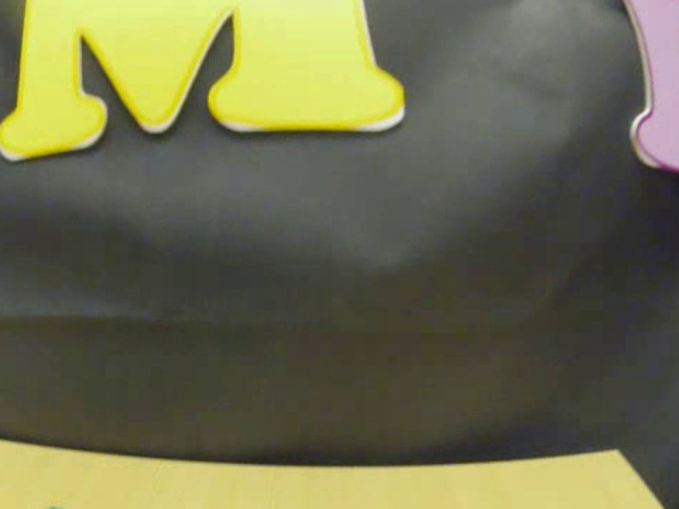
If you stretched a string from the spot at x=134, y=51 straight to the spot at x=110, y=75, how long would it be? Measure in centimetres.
3.1 cm.

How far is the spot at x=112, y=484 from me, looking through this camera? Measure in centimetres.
33.4 cm.

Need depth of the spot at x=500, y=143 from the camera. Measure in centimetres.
34.3 cm.

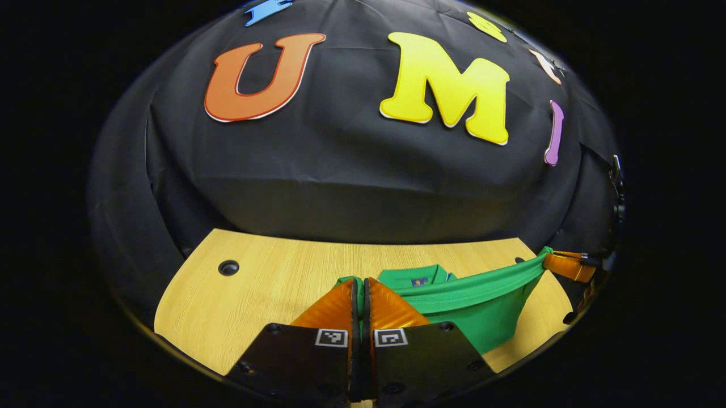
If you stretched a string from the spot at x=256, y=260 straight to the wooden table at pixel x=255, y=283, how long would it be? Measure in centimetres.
7.0 cm.

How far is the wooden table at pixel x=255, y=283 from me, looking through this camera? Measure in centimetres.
27.5 cm.

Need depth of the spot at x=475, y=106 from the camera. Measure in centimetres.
27.7 cm.

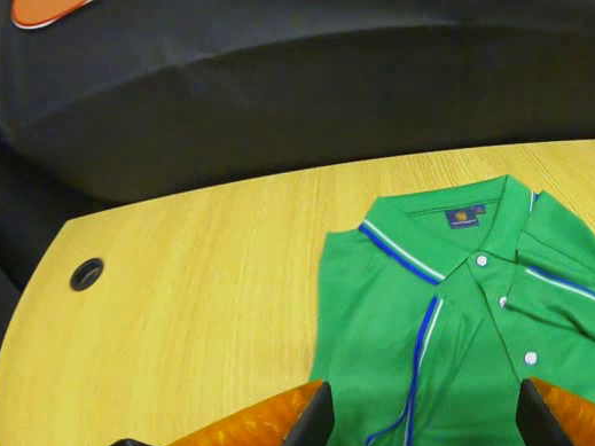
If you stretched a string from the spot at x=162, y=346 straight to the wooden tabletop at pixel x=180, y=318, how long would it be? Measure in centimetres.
3.1 cm.

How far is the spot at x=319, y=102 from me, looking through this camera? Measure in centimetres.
38.2 cm.

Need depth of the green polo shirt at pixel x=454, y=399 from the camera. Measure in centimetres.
17.7 cm.

